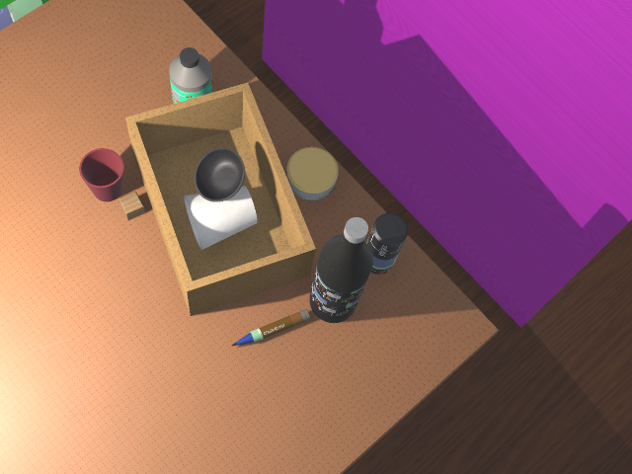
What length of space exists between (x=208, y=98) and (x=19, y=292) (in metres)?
0.422

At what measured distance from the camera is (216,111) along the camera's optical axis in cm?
149.0

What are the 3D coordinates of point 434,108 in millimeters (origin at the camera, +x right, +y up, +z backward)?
(248, 268, -1929)

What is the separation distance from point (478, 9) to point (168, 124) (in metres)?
0.575

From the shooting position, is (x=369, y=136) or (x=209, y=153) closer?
(x=209, y=153)

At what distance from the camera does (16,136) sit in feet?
5.028

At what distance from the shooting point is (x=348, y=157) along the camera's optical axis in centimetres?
239.5

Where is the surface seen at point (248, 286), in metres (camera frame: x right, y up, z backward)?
(-0.104, -0.076, -1.418)

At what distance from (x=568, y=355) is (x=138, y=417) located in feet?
4.040

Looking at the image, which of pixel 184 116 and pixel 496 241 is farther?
pixel 496 241

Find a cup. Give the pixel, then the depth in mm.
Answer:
(219, 216), 1421 mm

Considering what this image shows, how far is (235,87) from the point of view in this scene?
146.5 centimetres

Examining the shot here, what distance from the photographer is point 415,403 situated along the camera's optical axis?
1.421 meters

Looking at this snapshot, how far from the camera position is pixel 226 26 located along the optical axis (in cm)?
251.3

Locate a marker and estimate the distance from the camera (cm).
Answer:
(275,327), 142.9 cm

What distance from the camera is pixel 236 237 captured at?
1.495 meters

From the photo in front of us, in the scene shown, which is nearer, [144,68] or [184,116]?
[184,116]

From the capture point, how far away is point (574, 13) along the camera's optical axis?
1.422 meters

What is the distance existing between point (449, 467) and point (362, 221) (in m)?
1.099
